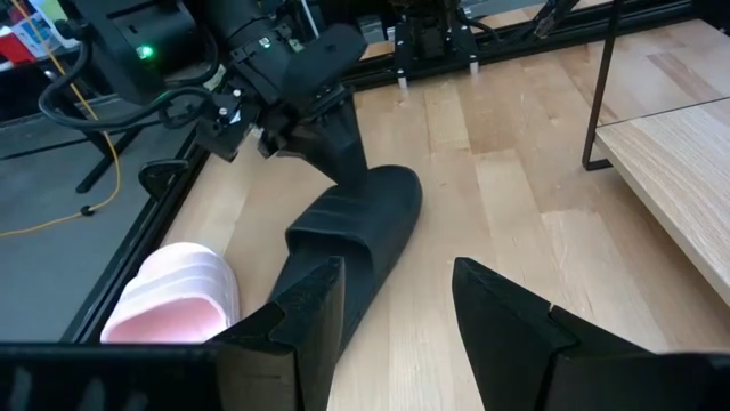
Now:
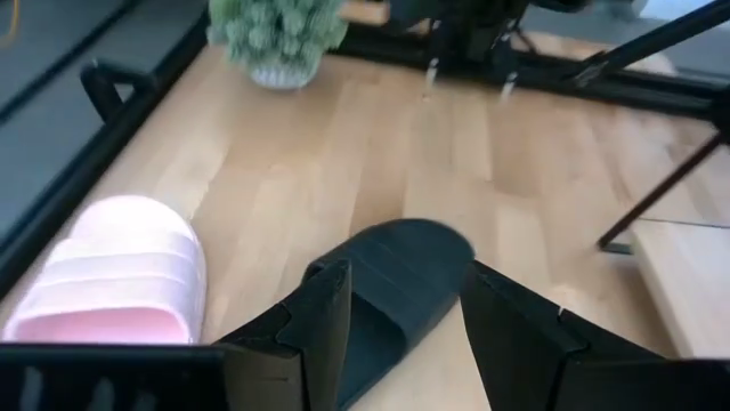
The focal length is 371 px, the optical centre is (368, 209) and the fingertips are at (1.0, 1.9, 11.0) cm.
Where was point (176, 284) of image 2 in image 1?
[207, 284]
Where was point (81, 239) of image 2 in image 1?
[143, 274]
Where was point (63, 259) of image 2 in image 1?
[132, 289]
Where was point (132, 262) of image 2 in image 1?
[176, 277]
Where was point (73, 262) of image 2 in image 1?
[139, 288]
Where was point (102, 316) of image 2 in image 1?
[160, 313]
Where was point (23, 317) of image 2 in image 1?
[110, 324]
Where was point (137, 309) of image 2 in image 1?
[185, 308]
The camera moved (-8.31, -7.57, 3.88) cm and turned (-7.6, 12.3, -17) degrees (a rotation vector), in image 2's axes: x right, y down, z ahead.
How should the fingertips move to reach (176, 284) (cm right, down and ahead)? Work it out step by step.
Match in image 1: (207, 284)
Lens distortion: small
With the camera's turn undone = (207, 284) rotated by (7.6, -12.3, 17) degrees = (94, 172)
Disparity in y = 172 − 284 = -112 px
Pixels from centre = 172 − 209 = -37 px
Depth = (focal length × move down − pixels from centre × move ahead) / disparity = (371 × (-7.57) − (-37) × 3.88) / (-112) = (-2808.47 − (-143.56)) / (-112) = -2664.91 / (-112) = 23.8 cm
Right of the camera ≈ -12.5 cm
Down from the camera ≈ 4.9 cm
From the fingertips = (right, down, depth) − fingertips = (-12.5, 4.9, 23.8) − (1.0, 1.9, 11.0) = (-13.5, 3.0, 12.8) cm
Between the fingers? no
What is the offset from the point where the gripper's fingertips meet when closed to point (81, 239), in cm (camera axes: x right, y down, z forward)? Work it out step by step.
Match in image 1: (143, 274)
Lens distortion: small
With the camera's turn undone = (143, 274) rotated by (7.6, -12.3, 17) degrees = (14, 138)
Disparity in y = 138 − 239 = -101 px
Pixels from centre = 138 − 209 = -71 px
Depth = (focal length × move down − pixels from centre × move ahead) / disparity = (371 × (-7.57) − (-71) × 3.88) / (-101) = (-2808.47 − (-275.48)) / (-101) = -2532.99 / (-101) = 25.1 cm
Right of the camera ≈ -19.7 cm
Down from the camera ≈ 2.0 cm
From the fingertips = (right, down, depth) − fingertips = (-19.7, 2.0, 25.1) − (1.0, 1.9, 11.0) = (-20.7, 0.1, 14.1) cm
Between the fingers? no
